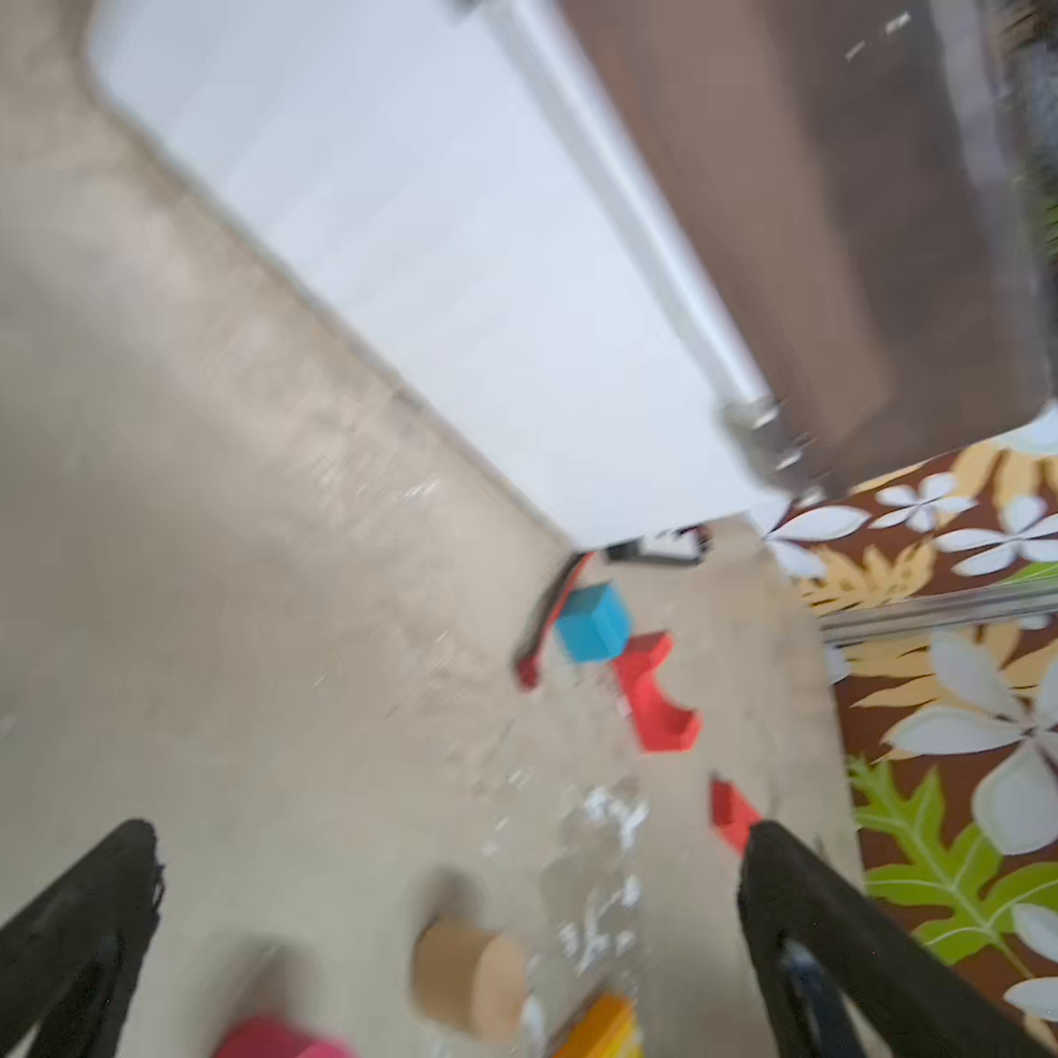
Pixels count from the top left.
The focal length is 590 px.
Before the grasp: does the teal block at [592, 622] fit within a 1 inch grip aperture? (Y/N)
N
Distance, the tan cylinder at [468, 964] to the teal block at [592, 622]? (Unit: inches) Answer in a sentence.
The straight-line distance between the tan cylinder at [468, 964] and the teal block at [592, 622] is 6.5 inches.
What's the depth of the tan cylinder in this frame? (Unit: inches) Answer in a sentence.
Along the camera's viewing axis, the tan cylinder is 7.7 inches out.
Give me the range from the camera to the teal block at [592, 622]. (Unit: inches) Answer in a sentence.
From where the picture was taken, the teal block at [592, 622] is about 12.5 inches away.
